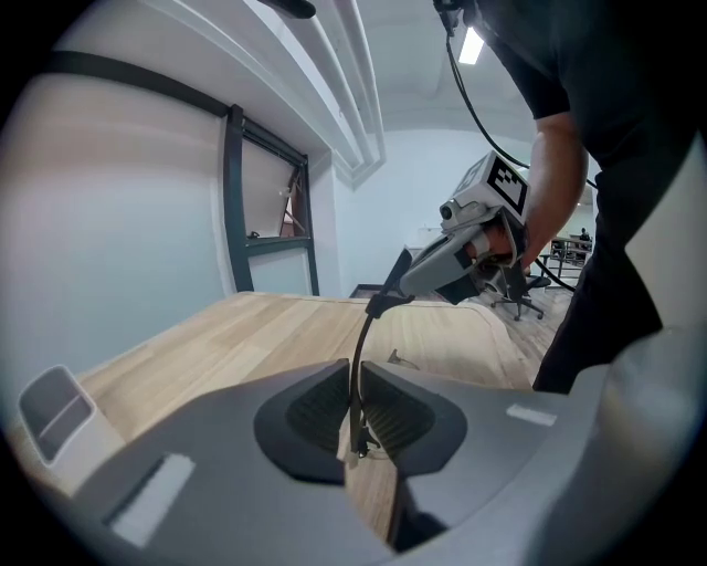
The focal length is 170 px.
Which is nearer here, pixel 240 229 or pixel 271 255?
pixel 240 229

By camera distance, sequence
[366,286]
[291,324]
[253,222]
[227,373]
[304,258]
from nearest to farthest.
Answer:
[227,373] < [291,324] < [253,222] < [304,258] < [366,286]

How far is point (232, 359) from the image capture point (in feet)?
0.72

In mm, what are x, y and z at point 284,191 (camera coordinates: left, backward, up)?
(700, -1503, 903)

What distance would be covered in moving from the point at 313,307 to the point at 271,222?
137.6cm

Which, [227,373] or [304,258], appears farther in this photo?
[304,258]

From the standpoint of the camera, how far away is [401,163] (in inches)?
87.94

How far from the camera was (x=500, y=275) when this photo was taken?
0.15 meters

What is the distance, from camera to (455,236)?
0.16 metres

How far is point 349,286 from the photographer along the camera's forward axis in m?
2.35

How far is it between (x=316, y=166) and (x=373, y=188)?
1.17 m

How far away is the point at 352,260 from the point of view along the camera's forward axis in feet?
8.32

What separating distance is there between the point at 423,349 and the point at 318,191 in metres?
1.80

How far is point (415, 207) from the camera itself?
7.808 ft

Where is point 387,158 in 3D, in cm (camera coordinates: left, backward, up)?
(-53.4, -225.8, 192.9)

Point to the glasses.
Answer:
[354,366]

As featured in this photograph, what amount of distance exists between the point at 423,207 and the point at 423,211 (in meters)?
0.07

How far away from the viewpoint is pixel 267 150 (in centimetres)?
110.0
